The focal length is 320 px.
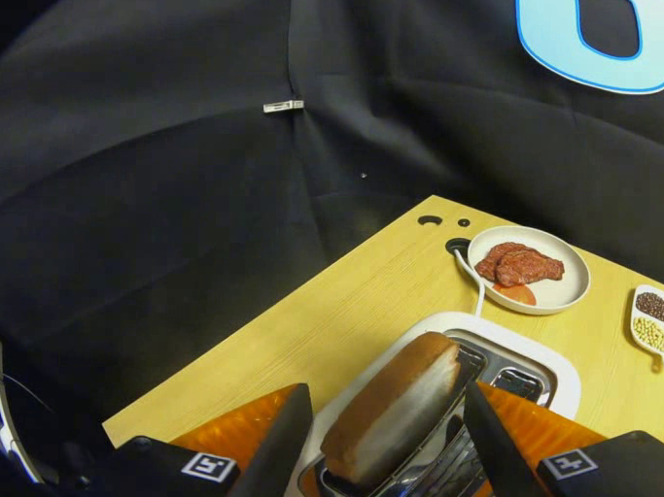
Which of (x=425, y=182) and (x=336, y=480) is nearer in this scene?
(x=336, y=480)

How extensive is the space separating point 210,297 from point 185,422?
45.8 centimetres

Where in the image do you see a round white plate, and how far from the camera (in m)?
(570, 294), 0.373 m

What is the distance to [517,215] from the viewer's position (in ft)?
1.909

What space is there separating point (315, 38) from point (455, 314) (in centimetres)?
73.7

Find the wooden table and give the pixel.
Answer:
(366, 309)

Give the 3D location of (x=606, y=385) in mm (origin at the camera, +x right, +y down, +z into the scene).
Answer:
(318, 191, 240)

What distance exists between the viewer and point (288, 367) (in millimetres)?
343

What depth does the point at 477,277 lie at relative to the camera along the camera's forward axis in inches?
15.74

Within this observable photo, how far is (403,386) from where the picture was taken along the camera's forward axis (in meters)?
0.109

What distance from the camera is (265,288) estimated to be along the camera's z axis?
82.4cm

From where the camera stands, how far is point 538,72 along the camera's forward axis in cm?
38.7

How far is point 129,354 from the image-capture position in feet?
1.949

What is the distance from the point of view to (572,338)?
12.32 inches

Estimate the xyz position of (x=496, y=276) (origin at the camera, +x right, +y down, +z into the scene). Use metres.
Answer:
(0.237, 0.045, 0.418)

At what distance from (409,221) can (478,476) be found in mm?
543

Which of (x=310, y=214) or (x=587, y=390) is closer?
(x=587, y=390)

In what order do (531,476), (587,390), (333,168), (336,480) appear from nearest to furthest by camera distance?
(531,476) < (336,480) < (587,390) < (333,168)

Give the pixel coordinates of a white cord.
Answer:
(477, 281)

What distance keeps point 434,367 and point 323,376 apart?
243 mm
